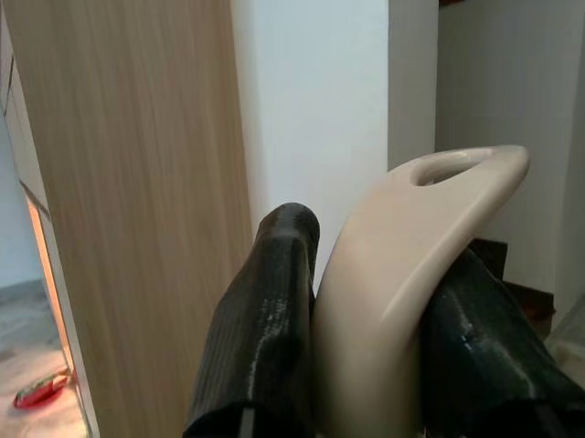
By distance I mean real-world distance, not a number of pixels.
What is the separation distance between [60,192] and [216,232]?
33.7cm

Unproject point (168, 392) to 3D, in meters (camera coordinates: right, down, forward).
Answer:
(-0.300, 0.438, 0.895)

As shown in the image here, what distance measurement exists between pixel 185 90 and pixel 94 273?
0.434 metres

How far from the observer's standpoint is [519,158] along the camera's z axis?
67 millimetres

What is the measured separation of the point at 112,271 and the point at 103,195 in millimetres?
161

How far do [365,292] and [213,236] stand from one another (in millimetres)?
865

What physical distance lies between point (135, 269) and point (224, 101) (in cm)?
43.2

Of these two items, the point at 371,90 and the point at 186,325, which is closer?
the point at 371,90

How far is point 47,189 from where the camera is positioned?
684mm

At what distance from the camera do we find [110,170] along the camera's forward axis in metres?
0.747

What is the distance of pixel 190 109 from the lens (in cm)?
82.6

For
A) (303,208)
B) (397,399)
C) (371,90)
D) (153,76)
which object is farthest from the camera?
(153,76)

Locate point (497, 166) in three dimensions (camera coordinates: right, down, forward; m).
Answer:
(0.036, -0.008, 0.065)

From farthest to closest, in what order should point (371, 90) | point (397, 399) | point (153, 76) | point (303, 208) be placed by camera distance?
point (153, 76) → point (371, 90) → point (303, 208) → point (397, 399)

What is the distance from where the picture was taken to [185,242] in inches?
33.80

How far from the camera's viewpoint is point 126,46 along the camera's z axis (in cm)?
74.1

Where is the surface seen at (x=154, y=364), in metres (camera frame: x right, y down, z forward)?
(-0.321, 0.355, 0.861)

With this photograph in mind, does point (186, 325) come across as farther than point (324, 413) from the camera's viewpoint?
Yes

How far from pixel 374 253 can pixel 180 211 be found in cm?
82.3

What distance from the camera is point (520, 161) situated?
6.7 cm

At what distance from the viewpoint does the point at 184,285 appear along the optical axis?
874mm

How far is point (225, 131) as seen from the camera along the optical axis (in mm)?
880
